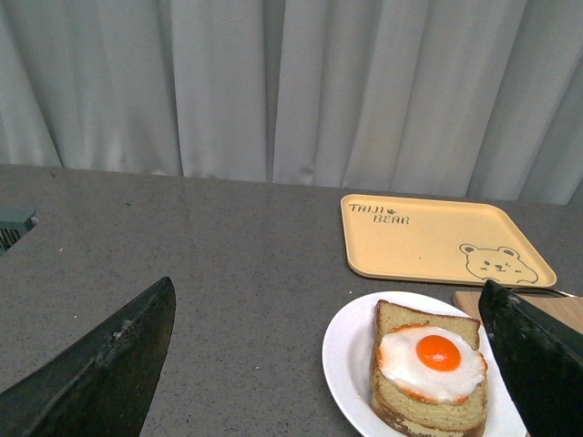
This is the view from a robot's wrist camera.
Would packing the slice at x=414, y=418 away shrink the tally of items right of the gripper in the camera's view? Answer: yes
Suppose the slice at x=414, y=418 stays put and the gripper edges left from the camera's view. Does the gap between them shrink? Answer: no
